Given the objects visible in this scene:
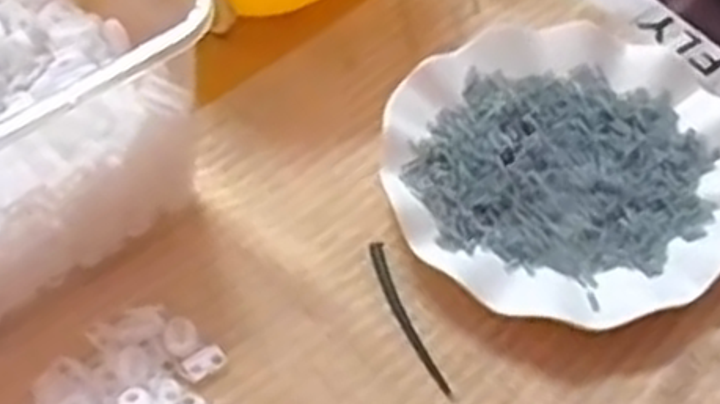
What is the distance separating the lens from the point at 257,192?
551 mm

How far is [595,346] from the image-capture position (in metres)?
0.49

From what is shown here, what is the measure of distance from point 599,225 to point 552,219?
2.4cm

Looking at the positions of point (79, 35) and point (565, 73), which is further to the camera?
point (565, 73)

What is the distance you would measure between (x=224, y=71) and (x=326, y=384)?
213mm

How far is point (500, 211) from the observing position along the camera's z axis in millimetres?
526

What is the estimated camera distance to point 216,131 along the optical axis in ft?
1.89

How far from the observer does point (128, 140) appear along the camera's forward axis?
470mm

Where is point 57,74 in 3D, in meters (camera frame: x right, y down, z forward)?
(-0.142, -0.060, 0.513)

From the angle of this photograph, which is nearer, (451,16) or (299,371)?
(299,371)

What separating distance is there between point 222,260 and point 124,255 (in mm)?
47

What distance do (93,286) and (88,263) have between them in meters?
0.02

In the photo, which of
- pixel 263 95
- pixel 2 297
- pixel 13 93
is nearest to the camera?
pixel 2 297

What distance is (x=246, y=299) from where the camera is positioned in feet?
1.68

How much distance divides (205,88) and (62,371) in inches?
7.62

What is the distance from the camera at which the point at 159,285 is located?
518 millimetres

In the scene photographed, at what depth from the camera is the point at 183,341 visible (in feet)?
1.62

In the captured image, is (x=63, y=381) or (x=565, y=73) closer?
(x=63, y=381)

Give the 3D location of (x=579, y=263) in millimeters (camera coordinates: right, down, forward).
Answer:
(108, 30, 517)

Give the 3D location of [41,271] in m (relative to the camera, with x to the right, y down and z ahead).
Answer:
(-0.142, 0.031, 0.482)

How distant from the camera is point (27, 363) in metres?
0.50

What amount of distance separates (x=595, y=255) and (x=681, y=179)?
0.220 ft

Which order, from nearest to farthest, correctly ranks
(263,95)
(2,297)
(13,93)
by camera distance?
(2,297)
(13,93)
(263,95)
